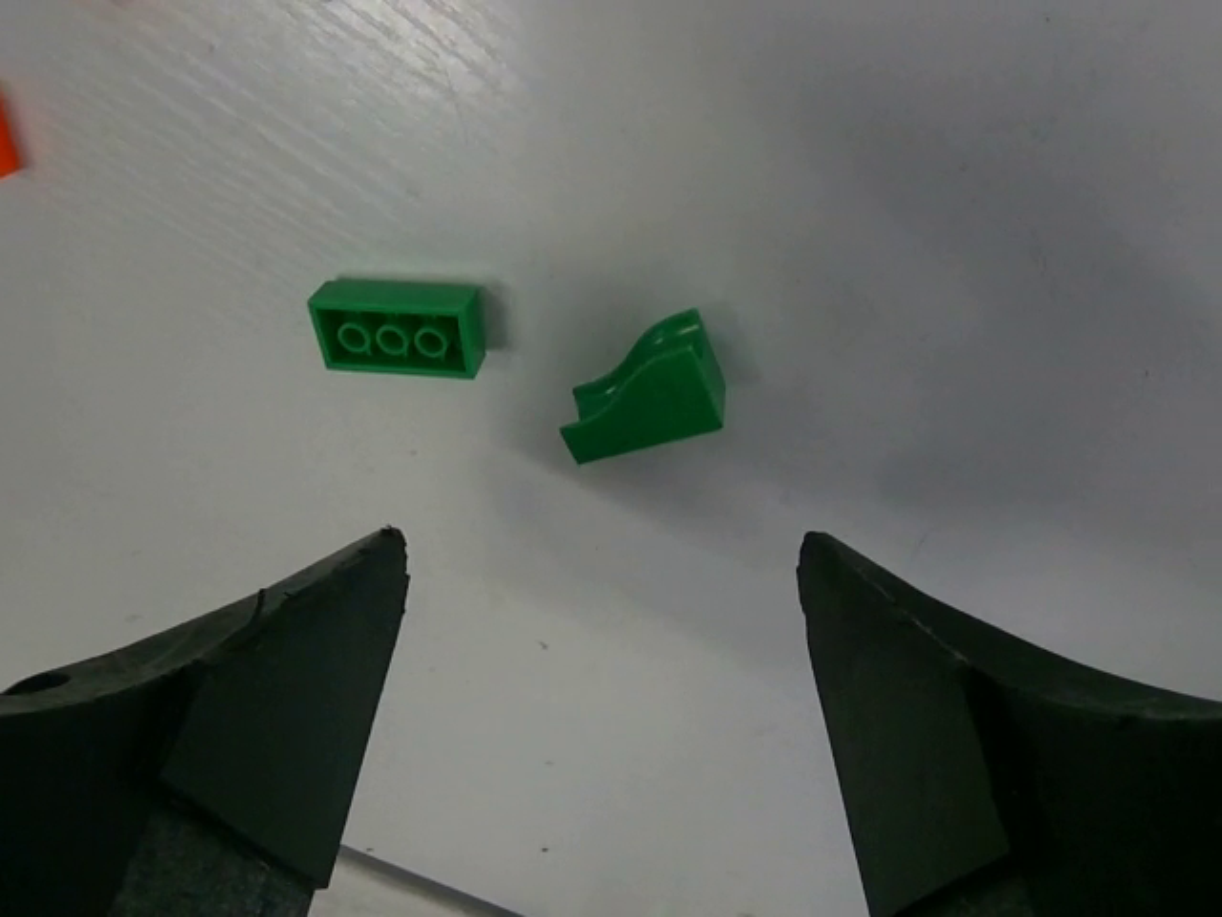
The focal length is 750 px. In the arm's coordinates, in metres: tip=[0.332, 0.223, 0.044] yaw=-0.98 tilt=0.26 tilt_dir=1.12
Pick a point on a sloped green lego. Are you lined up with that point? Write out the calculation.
Sloped green lego: at (650, 392)
Where the gripper would land: (621, 457)
Offset right in the image ~ 0.008 m
Offset up in the image ~ 0.027 m
Image right, in the arm's axes = (cos(yaw), sin(yaw)) = (cos(-0.98), sin(-0.98)) = (0.557, -0.830)
Image up, in the arm's axes = (-sin(yaw), cos(yaw)) = (0.830, 0.557)
Move = offset right * image right + offset up * image up = 0.008 * (0.557, -0.830) + 0.027 * (0.830, 0.557) = (0.027, 0.008) m
Goal = tip + move = (0.332, 0.223) + (0.027, 0.008) = (0.359, 0.231) m
Length of the move = sqrt(0.027**2 + 0.008**2) = 0.028 m
Lined up (within 0.02 m)? 0.028 >= 0.02, so no
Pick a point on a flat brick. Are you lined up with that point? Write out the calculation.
Flat brick: at (396, 329)
Where the gripper would land: (621, 457)
Offset right in the image ~ -0.042 m
Offset up in the image ~ 0.036 m
Image right, in the arm's axes = (cos(yaw), sin(yaw)) = (cos(-0.98), sin(-0.98)) = (0.557, -0.830)
Image up, in the arm's axes = (-sin(yaw), cos(yaw)) = (0.830, 0.557)
Move = offset right * image right + offset up * image up = -0.042 * (0.557, -0.830) + 0.036 * (0.830, 0.557) = (0.006, 0.055) m
Goal = tip + move = (0.332, 0.223) + (0.006, 0.055) = (0.338, 0.278) m
Length of the move = sqrt(0.006**2 + 0.055**2) = 0.055 m
Lined up (within 0.02 m)? 0.055 >= 0.02, so no
